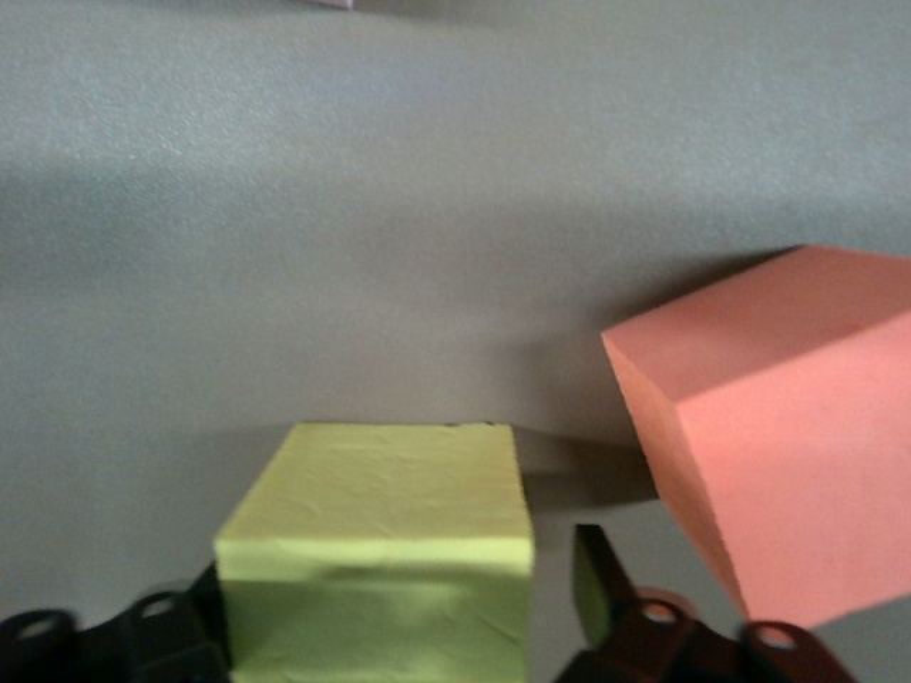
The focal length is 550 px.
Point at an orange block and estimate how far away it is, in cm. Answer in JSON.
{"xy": [766, 383], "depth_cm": 10.0}
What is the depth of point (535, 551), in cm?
17.7
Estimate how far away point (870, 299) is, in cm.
10.8
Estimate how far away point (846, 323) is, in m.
0.103
